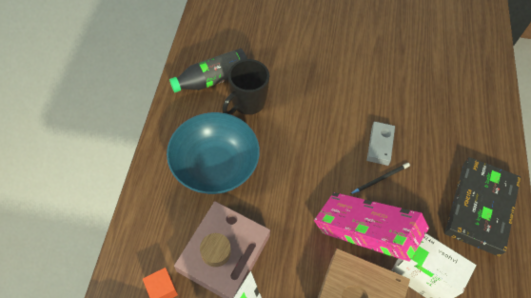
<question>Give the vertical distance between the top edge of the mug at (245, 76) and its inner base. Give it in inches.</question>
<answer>3</answer>
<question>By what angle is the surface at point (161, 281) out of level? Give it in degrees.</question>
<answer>0</answer>
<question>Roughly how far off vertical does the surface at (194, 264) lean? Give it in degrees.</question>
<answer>90</answer>
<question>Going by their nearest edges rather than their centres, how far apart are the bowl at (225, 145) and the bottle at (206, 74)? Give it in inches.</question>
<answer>3</answer>
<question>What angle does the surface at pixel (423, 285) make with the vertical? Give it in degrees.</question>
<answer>0</answer>
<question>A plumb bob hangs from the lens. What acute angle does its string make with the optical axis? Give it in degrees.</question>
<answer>29</answer>
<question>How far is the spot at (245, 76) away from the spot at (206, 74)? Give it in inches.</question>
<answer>3</answer>
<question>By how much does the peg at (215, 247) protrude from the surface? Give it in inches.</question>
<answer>1</answer>
